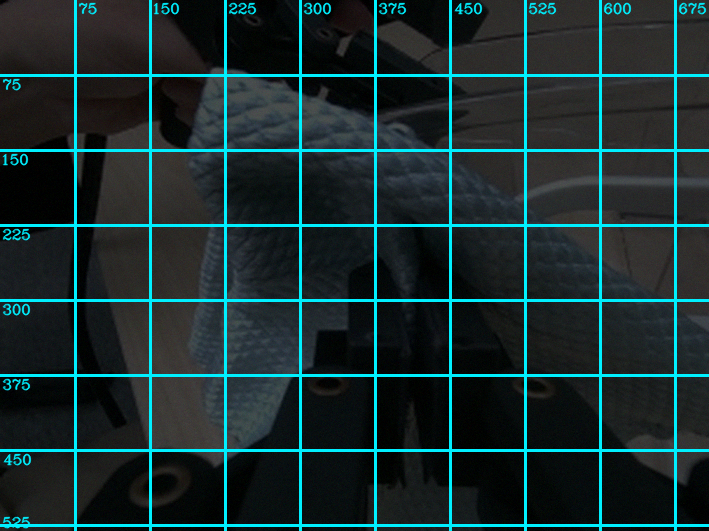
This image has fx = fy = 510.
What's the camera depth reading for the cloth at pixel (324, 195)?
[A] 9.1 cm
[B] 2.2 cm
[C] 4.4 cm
A
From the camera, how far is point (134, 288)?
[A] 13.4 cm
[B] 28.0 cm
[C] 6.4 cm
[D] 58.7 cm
B
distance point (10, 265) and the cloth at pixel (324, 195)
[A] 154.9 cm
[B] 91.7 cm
A
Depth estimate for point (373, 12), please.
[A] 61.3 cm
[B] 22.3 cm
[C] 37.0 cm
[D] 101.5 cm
B
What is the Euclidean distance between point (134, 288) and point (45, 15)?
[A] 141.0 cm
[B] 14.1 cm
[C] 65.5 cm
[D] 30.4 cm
B
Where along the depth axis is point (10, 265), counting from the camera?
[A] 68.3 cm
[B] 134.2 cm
B
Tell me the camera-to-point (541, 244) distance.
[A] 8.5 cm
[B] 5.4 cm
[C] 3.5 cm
A
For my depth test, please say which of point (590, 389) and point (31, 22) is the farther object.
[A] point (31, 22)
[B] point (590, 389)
A
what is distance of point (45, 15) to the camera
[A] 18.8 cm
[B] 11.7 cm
A
